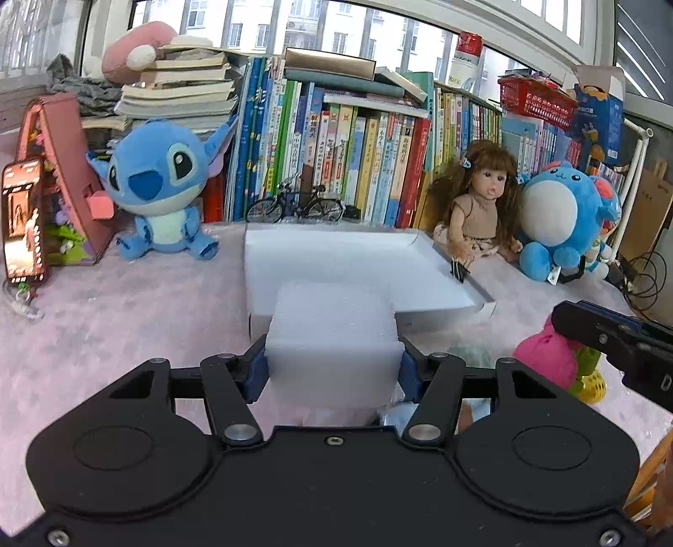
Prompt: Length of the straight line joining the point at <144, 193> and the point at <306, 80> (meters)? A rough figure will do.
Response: 0.33 m

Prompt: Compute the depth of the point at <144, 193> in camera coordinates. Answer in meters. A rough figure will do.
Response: 0.33 m

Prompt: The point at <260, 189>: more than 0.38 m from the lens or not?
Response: yes

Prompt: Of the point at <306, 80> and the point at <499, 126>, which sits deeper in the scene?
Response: the point at <499, 126>

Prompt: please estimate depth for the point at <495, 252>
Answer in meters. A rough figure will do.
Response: 0.58 m

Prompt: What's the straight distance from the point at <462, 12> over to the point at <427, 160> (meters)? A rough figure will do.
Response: 0.46 m

